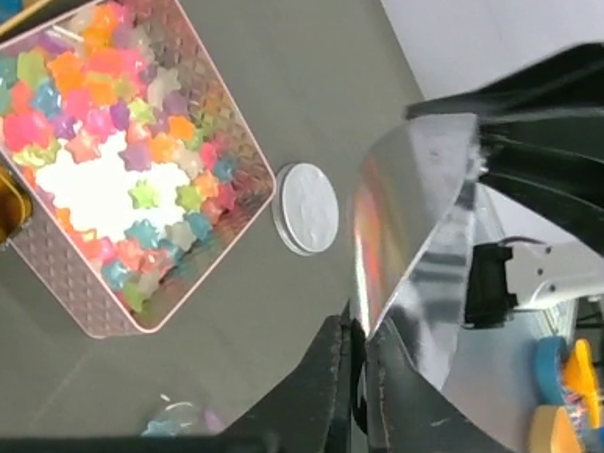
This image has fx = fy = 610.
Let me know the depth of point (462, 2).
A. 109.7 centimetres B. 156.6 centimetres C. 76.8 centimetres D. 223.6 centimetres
C
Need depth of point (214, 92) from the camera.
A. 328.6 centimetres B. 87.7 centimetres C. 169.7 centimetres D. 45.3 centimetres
D
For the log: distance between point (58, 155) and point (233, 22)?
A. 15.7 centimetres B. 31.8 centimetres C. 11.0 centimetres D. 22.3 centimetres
D
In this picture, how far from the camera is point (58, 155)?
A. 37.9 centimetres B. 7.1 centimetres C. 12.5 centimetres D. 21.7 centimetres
A
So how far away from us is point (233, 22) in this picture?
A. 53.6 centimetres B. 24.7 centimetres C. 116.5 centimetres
A
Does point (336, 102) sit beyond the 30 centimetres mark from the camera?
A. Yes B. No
A
